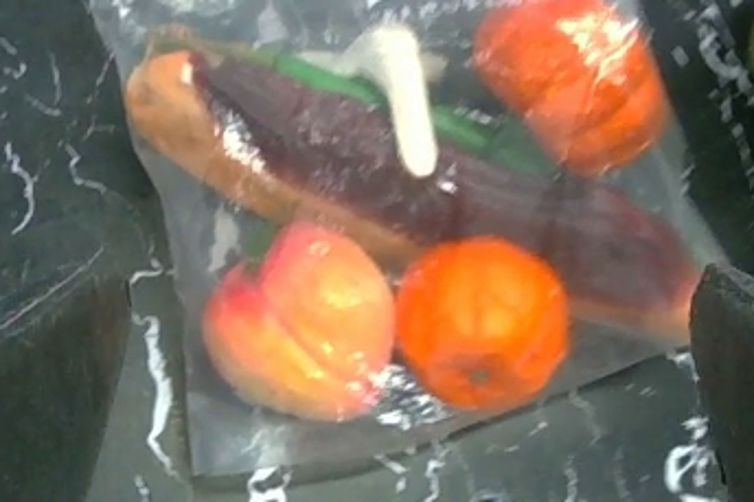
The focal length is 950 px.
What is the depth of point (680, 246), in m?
0.386
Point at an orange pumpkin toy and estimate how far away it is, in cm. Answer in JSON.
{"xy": [483, 307], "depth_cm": 36.1}
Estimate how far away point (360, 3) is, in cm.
36.8
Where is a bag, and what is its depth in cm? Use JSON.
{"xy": [367, 12], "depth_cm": 36.6}
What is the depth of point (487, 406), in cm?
37.6
